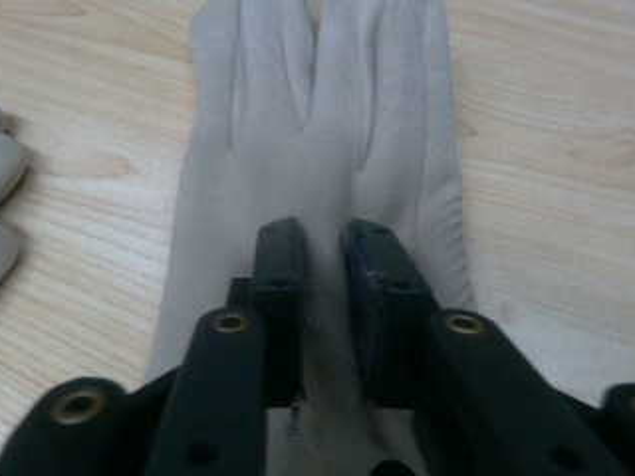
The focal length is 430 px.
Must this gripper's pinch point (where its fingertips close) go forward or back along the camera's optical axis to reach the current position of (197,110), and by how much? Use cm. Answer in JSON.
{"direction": "forward", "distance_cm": 2.6}

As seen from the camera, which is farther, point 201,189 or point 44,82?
point 44,82

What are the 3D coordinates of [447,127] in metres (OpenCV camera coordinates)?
(0.033, -0.028, 0.113)

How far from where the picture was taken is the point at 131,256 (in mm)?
119

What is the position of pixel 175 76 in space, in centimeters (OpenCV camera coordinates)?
(-5.3, -6.0, 15.6)

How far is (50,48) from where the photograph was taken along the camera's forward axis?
6.38 inches

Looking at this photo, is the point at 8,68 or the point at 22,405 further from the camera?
the point at 8,68

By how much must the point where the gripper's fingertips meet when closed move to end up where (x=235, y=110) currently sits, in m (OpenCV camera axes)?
(-0.024, -0.045, 0.015)

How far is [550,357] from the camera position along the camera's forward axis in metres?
0.111

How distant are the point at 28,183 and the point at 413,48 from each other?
0.127 meters

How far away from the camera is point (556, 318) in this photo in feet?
0.380

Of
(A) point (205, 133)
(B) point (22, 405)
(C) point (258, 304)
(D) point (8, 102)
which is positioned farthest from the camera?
(D) point (8, 102)

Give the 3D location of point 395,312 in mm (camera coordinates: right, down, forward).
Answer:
(13, 12, 73)

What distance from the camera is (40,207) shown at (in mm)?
125

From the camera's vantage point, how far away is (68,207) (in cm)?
12.6

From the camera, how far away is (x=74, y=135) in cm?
14.0

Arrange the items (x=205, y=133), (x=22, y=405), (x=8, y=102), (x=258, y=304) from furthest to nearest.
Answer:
(x=8, y=102) → (x=205, y=133) → (x=22, y=405) → (x=258, y=304)

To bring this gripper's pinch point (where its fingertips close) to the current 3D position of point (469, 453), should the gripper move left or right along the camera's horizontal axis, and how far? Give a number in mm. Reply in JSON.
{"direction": "right", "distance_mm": 20}

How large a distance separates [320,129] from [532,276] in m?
0.070

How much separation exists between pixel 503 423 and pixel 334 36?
122 millimetres

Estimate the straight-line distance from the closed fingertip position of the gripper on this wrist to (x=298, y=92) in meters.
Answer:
0.050

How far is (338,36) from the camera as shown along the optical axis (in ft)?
0.450

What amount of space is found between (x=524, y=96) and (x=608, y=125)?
1.08 inches

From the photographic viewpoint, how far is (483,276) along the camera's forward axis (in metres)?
0.115

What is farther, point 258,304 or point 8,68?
point 8,68

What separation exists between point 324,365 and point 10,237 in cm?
9.4

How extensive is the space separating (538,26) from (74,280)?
0.191 meters
